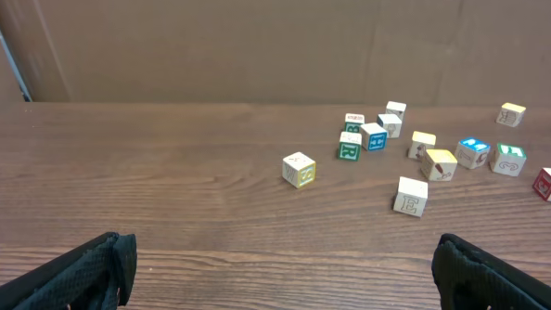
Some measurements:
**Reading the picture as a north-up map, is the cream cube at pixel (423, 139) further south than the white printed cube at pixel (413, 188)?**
no

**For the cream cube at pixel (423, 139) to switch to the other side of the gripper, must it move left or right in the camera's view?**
left

